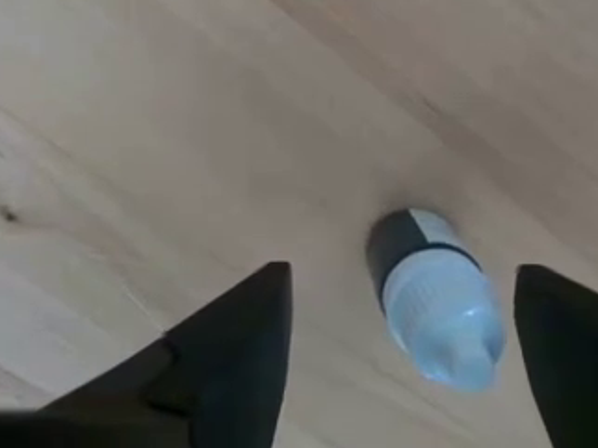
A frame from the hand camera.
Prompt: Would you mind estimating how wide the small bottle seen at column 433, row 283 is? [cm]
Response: 1.7

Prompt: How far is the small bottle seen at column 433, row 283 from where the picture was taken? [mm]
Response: 93

